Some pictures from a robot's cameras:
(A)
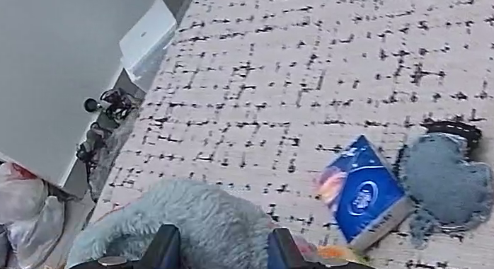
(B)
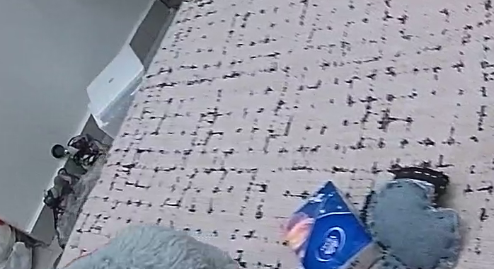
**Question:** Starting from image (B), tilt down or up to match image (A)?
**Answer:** down

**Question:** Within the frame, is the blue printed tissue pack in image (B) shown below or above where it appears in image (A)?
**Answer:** below

